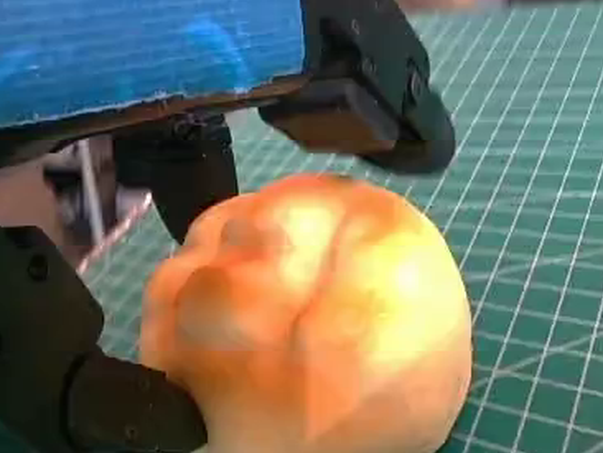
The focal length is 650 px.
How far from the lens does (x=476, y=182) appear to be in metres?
0.21

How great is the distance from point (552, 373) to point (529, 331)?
0.044ft

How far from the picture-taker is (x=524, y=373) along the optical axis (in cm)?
15.4

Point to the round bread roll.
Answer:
(310, 341)

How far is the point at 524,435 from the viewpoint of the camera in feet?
0.47

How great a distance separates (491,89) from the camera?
0.26 m

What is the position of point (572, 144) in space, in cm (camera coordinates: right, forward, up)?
(9.0, 21.3, 2.7)

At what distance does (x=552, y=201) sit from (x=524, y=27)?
0.411ft

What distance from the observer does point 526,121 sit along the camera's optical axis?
0.23 m

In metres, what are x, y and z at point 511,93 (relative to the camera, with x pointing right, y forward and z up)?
(0.081, 0.248, 0.052)

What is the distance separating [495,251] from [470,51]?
5.16 inches

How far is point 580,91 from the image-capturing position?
23.5cm

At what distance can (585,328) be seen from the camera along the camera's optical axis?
158mm

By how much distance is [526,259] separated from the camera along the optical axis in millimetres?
181
